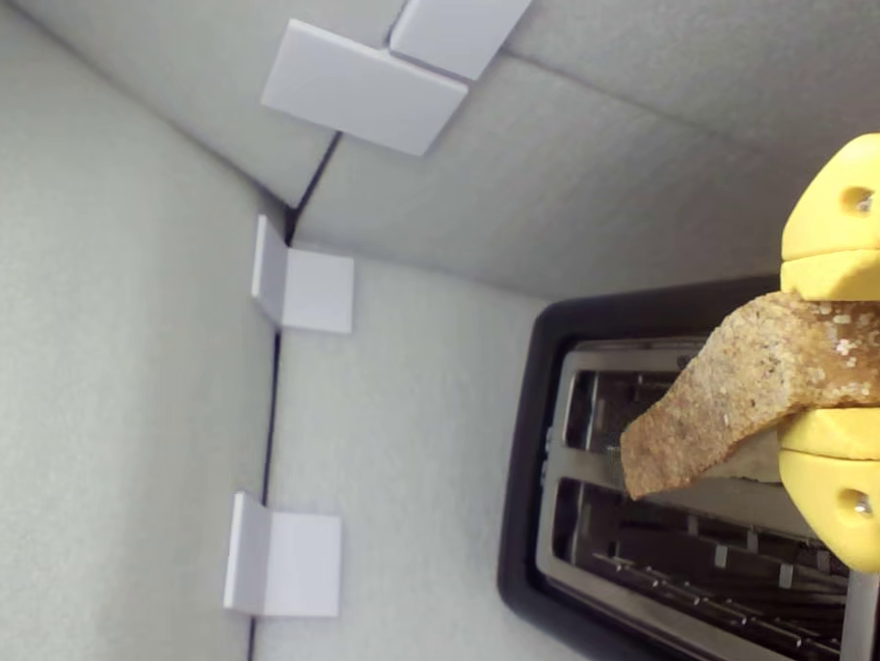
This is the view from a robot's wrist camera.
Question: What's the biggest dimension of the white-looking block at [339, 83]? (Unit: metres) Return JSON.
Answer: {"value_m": 0.119}

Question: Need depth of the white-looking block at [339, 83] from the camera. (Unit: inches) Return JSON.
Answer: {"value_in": 17.9}

